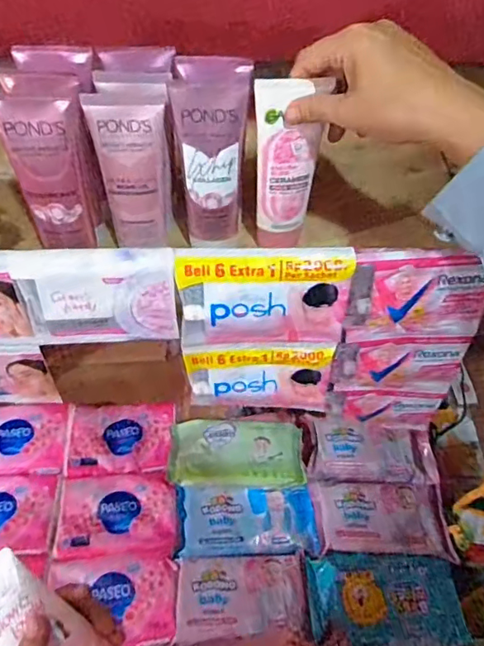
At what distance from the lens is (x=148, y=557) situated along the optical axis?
659 mm

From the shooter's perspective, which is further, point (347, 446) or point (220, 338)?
point (347, 446)

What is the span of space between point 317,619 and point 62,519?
13.92 inches

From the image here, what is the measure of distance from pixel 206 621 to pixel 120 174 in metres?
0.501

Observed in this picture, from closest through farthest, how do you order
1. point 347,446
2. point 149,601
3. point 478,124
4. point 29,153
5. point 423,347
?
1. point 478,124
2. point 29,153
3. point 423,347
4. point 149,601
5. point 347,446

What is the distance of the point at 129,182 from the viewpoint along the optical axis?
406 millimetres

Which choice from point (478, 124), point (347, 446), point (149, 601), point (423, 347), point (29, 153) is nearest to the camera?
point (478, 124)

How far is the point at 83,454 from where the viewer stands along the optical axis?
74.1 centimetres

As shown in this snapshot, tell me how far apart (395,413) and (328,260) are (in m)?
0.222

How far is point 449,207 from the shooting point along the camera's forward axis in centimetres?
32.9

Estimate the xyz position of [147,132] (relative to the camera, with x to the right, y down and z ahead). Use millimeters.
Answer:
(-71, -143, 384)

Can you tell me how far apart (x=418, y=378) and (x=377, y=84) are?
26.2cm

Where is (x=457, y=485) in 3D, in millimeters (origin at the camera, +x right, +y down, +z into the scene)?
(329, 249, 774)

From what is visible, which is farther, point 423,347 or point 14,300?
point 423,347

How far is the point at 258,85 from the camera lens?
367mm

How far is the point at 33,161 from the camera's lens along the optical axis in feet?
1.236

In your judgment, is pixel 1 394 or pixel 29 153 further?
pixel 1 394

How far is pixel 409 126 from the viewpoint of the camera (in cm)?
31.7

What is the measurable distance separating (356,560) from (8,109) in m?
0.608

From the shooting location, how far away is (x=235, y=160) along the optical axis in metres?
0.406

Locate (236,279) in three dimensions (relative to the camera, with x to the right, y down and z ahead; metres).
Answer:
(-0.004, -0.032, 0.373)

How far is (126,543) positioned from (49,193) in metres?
0.480

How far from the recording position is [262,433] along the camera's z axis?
0.713 m
